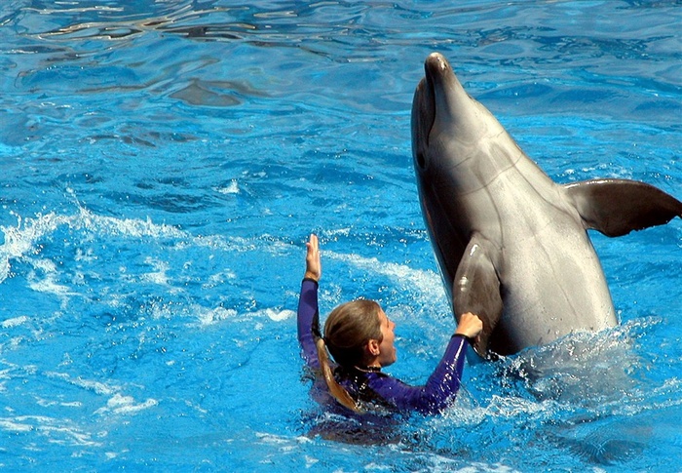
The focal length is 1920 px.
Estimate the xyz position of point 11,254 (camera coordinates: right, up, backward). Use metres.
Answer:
(-2.54, -0.13, -14.74)

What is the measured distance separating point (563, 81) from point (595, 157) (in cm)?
412

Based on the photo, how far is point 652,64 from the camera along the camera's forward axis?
881 inches

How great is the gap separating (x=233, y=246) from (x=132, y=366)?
3.31 m

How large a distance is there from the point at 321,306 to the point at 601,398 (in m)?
3.46

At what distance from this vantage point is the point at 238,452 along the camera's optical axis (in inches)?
380

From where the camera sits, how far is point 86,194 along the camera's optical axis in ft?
55.3

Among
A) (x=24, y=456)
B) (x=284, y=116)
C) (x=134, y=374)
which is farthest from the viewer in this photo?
(x=284, y=116)

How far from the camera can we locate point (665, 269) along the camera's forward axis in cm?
1395

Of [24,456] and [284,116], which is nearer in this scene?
[24,456]

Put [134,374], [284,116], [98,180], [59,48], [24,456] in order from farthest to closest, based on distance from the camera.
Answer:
[59,48] → [284,116] → [98,180] → [134,374] → [24,456]

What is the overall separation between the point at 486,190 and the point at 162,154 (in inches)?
338

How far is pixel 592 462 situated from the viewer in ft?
31.0

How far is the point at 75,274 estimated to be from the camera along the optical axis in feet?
46.8

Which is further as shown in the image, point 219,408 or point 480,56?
point 480,56

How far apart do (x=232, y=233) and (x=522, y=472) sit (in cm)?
667

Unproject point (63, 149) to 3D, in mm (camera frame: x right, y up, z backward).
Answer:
(-2767, 865, -19141)

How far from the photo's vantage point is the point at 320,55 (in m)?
24.7

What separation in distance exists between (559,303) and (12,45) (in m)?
17.3

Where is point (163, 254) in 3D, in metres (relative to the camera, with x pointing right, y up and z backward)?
(-1.38, -0.14, -14.87)

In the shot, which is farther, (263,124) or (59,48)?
(59,48)

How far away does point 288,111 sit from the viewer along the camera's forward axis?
2122cm

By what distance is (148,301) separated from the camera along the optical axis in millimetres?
13461
